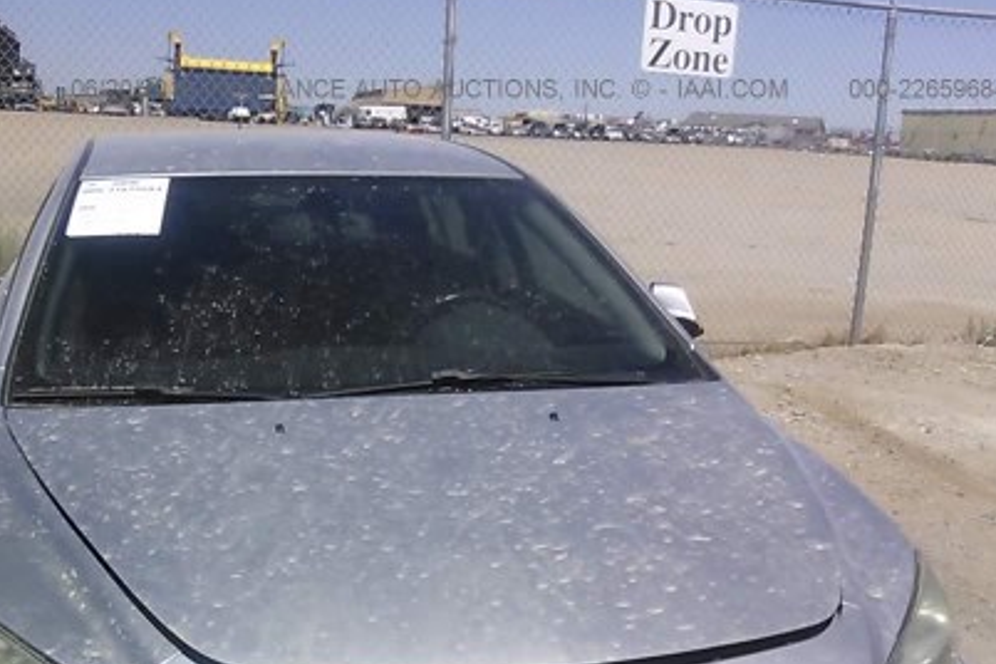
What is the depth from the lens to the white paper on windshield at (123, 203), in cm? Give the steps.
Edge pixels: (71, 207), (166, 205)
Actual size across the line of sight ≈ 25.4 cm
Size in pixels = √((166 - 71)² + (207 - 205)²) = 95 px
Focal length ≈ 1280 px
Distance from the camera = focal length × actual size / size in pixels = 1280 × 25.4 / 95 = 342.2 cm
